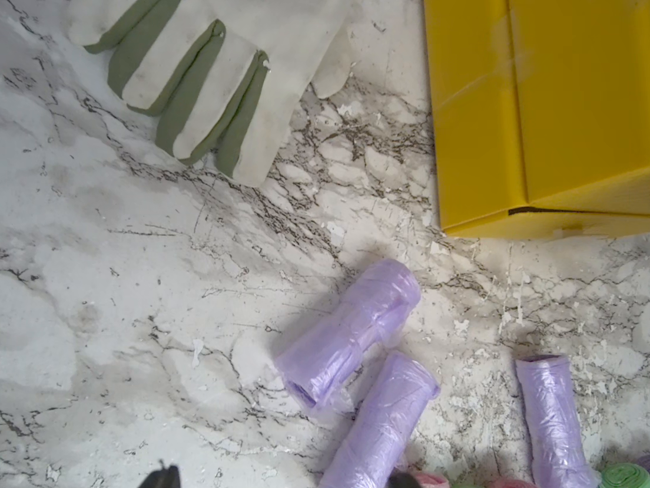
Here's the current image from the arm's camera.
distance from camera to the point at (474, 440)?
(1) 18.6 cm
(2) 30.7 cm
(2)
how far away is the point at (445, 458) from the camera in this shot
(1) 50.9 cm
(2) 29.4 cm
(2)
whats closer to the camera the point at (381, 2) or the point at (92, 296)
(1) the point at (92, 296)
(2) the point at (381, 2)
(1)
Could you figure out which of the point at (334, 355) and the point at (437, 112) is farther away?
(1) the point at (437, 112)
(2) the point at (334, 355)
(1)
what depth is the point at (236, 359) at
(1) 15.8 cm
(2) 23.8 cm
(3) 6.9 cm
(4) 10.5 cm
(2)
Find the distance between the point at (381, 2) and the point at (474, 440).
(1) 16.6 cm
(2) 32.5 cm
(2)
